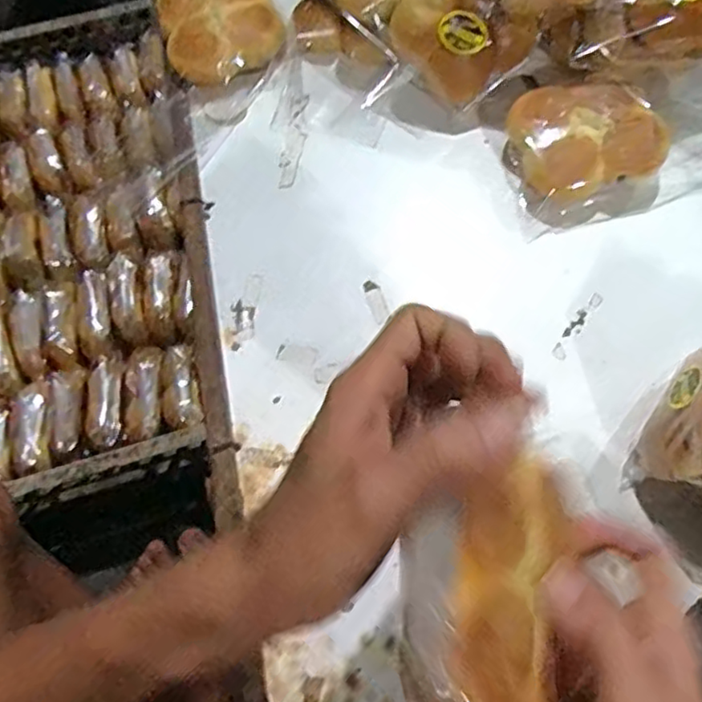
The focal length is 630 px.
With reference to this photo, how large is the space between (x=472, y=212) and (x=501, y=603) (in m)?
0.348

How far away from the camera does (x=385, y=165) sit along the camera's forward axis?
0.540m

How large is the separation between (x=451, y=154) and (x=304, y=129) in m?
0.135

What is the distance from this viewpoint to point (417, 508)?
0.708ft

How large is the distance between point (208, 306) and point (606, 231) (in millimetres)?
326

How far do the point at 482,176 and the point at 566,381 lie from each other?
0.612 feet

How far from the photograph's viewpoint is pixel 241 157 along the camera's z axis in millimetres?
557

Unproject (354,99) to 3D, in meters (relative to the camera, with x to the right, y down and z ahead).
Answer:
(0.003, -0.228, 0.558)

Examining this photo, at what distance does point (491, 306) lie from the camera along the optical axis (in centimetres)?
48.3

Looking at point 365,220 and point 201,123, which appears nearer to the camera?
point 365,220

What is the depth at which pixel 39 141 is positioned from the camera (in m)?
0.798

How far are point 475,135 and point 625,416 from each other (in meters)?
0.268

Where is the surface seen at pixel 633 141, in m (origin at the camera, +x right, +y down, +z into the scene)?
(0.224, -0.167, 0.474)

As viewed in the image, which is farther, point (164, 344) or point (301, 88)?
point (164, 344)

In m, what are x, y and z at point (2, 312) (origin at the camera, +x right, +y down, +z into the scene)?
(-0.383, -0.046, 0.735)

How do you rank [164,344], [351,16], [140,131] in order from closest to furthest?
1. [351,16]
2. [164,344]
3. [140,131]

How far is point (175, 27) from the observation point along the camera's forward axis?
0.557 metres

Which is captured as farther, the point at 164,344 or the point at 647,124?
the point at 164,344

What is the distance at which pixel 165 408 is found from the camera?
66.6 centimetres

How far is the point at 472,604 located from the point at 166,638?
4.26 inches

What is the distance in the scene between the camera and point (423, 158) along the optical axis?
534mm

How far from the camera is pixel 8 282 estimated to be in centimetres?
74.6

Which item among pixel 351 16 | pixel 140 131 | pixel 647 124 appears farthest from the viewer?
pixel 140 131
